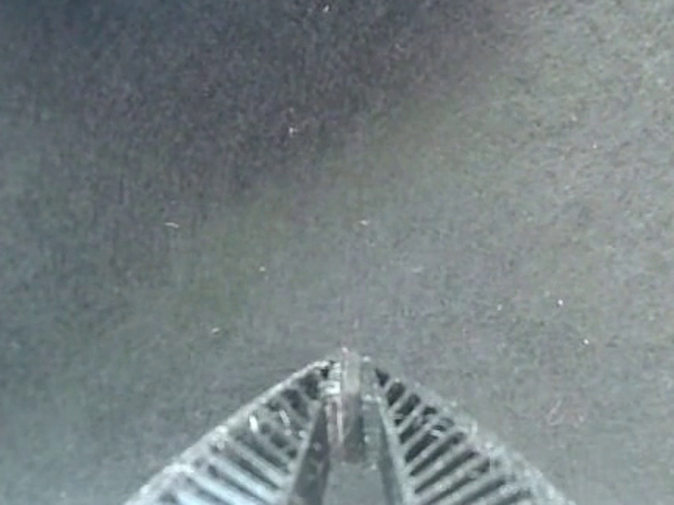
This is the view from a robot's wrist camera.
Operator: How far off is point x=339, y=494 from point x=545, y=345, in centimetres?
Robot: 4.9cm
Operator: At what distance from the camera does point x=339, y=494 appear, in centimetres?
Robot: 13.8cm
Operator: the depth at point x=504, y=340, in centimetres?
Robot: 13.5cm
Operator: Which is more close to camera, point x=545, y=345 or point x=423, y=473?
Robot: Point x=423, y=473
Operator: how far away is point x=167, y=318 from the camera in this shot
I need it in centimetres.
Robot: 15.0cm
